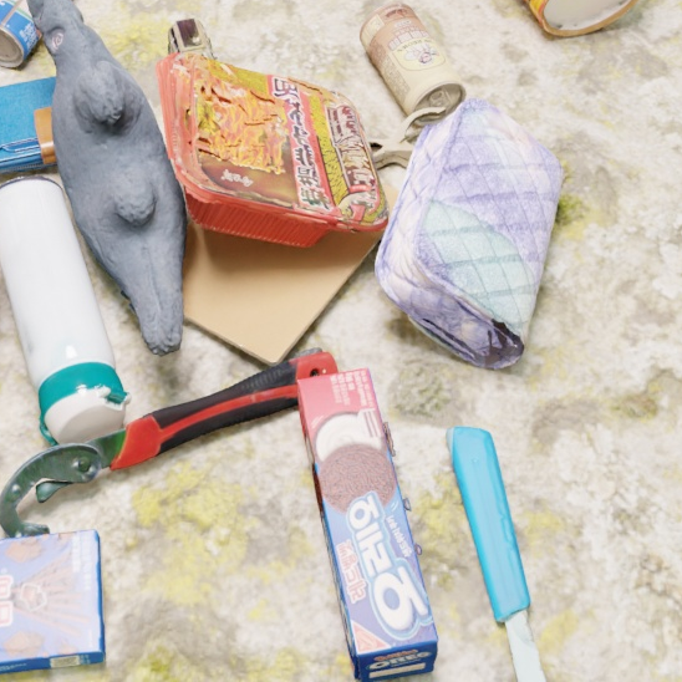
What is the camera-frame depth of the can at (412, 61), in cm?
105.8
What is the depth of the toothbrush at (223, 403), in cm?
86.4
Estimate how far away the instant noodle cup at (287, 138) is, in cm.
92.7
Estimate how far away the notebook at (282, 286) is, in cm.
95.4
